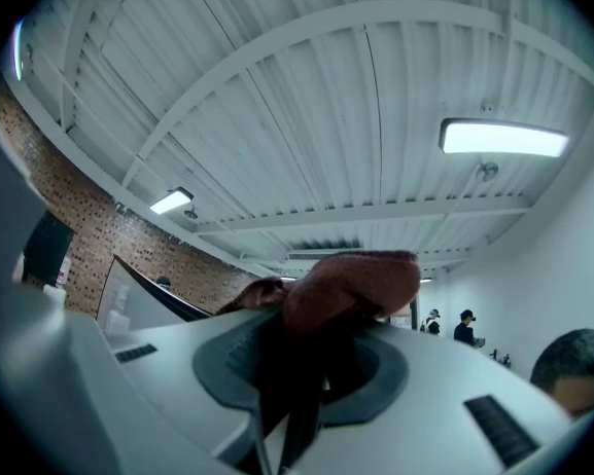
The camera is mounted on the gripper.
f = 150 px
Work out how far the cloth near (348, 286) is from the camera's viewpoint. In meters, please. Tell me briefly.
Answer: About 0.08 metres from the camera.
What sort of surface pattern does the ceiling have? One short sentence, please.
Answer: The ceiling has a ribbed, corrugated pattern of long parallel ridges.
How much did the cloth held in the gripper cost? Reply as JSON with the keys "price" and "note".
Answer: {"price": null, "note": "The photo can't show what the cloth cost."}
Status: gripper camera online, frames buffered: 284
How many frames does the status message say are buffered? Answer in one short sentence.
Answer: The status message says 284 frames are buffered.
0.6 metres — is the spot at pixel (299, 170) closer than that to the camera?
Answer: No
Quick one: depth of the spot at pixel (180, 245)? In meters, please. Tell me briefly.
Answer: Approximately 2.85 metres.
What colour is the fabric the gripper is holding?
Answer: Dark reddish brown
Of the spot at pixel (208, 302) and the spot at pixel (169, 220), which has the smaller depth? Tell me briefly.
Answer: The spot at pixel (169, 220) is closer.
